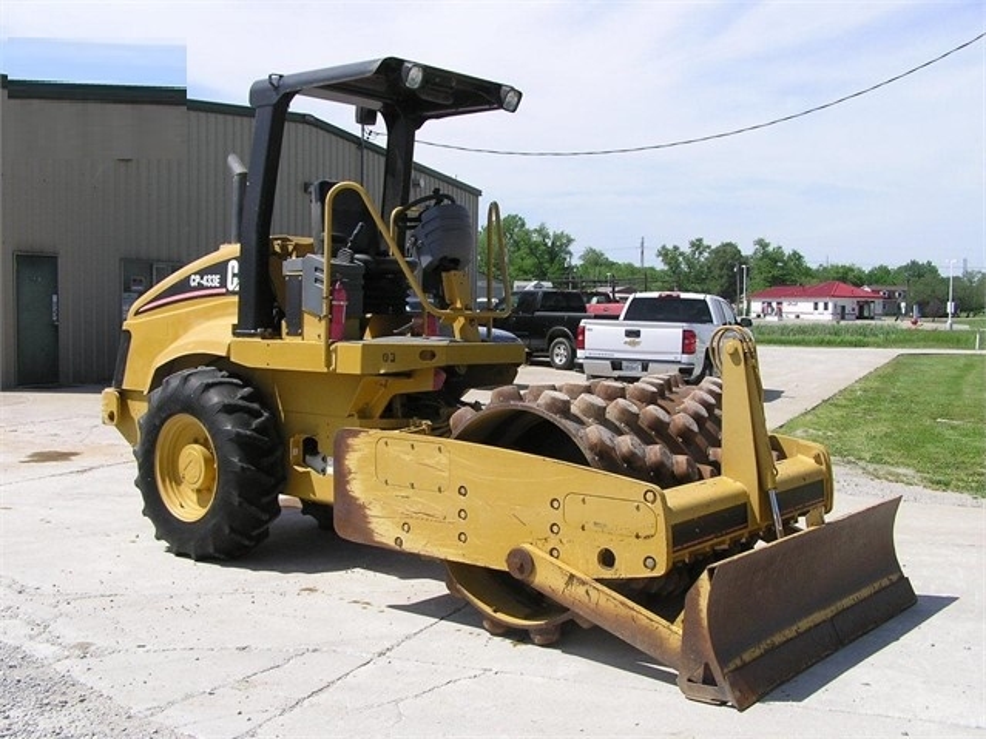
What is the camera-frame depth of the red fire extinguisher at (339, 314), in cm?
598.4
